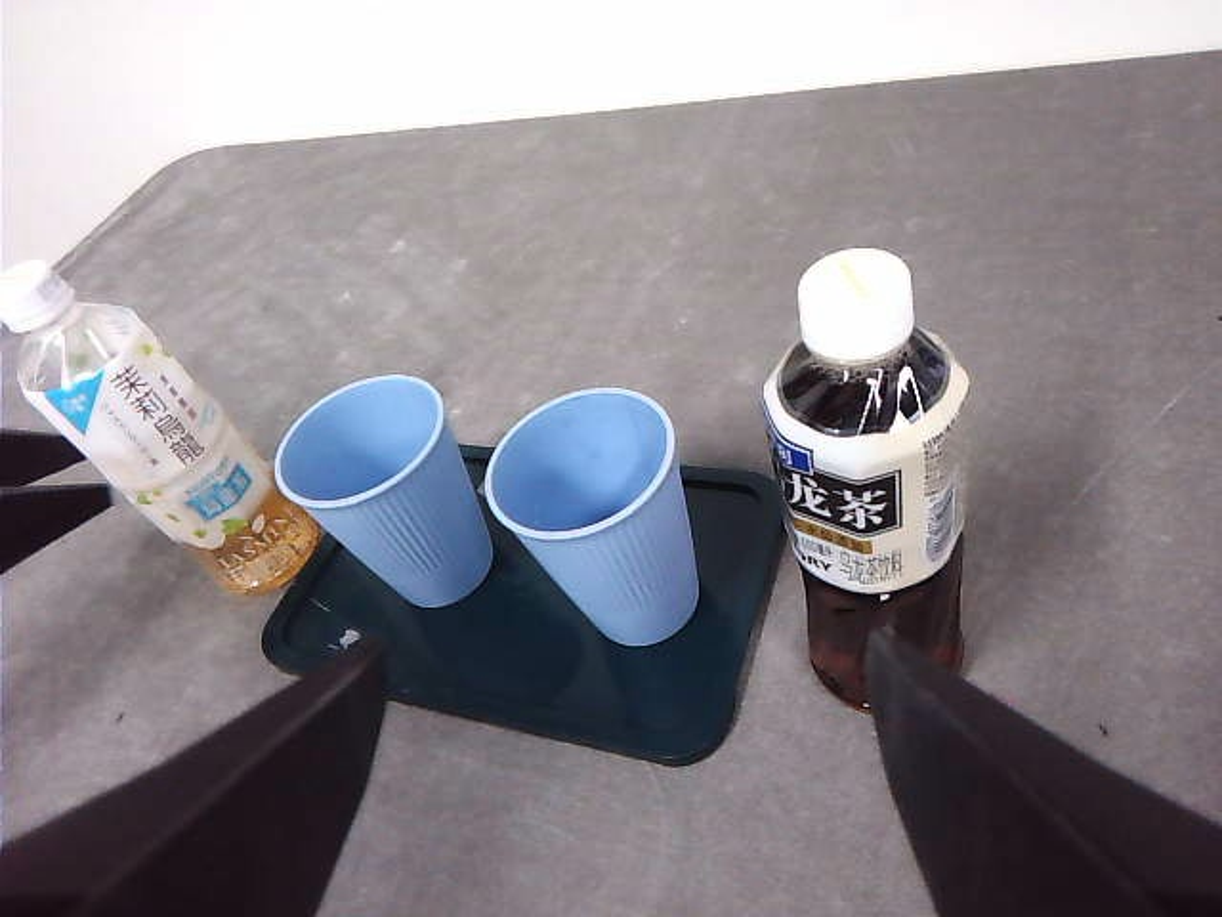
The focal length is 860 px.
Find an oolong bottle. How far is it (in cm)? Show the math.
Location: (871, 478)
Opposite edges: (778, 478), (959, 478)
Apparent span = 959 - 778 = 181 px
Actual span: about 5.4 cm
Distance = focal length * actual span / apparent span = 860 * 5.4 / 181 = 25.7 cm
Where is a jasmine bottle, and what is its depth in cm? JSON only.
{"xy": [161, 470], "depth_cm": 42.4}
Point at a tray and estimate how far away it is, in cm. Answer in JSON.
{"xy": [556, 671], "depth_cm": 41.1}
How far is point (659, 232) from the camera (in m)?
0.640
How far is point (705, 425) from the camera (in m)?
0.499
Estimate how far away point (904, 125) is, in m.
0.651
